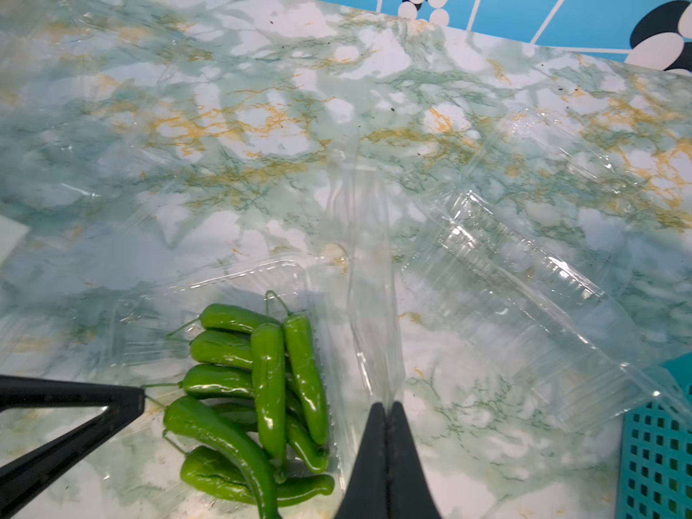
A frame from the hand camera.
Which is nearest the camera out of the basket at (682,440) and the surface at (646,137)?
The basket at (682,440).
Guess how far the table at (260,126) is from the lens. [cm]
Around 31.8 centimeters.
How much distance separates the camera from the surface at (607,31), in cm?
Around 31.5 centimeters.
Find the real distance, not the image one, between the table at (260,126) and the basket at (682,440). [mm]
Around 409 millimeters.
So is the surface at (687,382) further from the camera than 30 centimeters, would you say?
No.
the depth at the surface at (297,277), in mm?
Around 270 millimeters.
